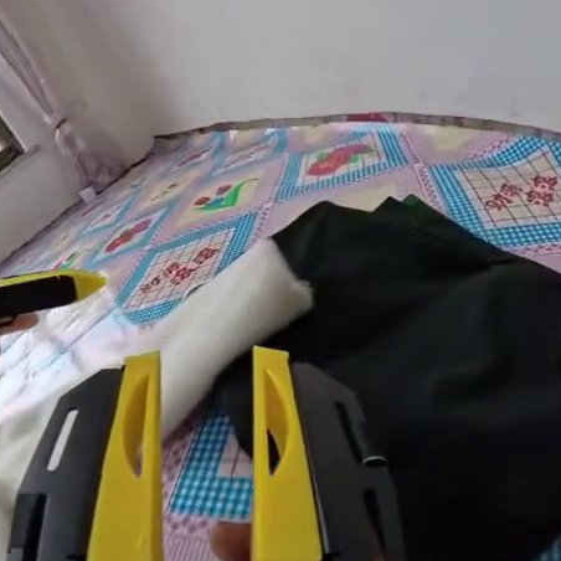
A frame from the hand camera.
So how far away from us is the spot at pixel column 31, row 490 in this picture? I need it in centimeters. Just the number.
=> 5.4
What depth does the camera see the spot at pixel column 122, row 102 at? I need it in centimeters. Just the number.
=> 168.9
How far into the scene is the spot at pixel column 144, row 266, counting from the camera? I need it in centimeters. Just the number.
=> 67.9
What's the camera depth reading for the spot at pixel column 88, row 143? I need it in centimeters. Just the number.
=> 161.3
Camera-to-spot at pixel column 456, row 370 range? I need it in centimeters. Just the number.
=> 21.5
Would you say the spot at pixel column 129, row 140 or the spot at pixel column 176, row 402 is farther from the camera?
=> spot at pixel column 129, row 140
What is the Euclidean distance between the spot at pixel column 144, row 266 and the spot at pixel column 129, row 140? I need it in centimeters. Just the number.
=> 143.7
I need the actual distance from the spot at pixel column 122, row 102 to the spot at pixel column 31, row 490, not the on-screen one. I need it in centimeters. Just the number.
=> 207.7
